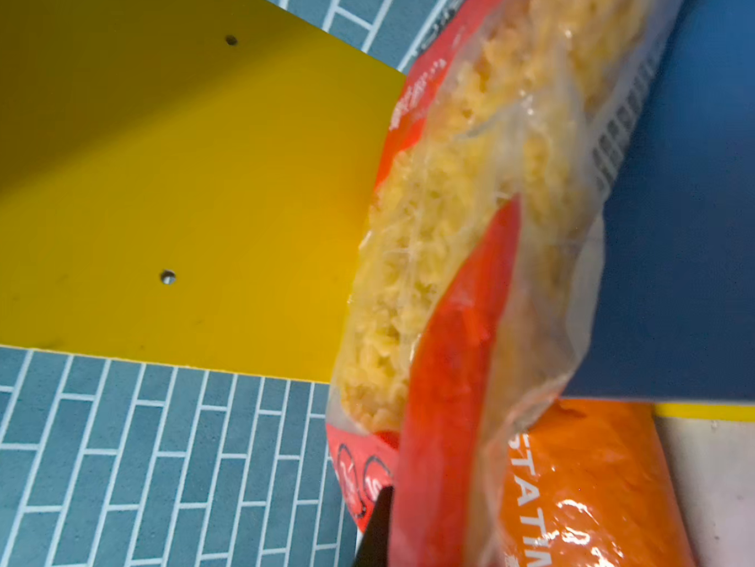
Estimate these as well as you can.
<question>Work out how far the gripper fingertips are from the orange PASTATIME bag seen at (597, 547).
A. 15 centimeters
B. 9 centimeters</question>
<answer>A.</answer>
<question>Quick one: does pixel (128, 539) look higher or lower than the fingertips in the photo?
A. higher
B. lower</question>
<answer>B.</answer>
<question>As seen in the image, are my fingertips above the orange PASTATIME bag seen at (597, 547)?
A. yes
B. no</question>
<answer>A.</answer>
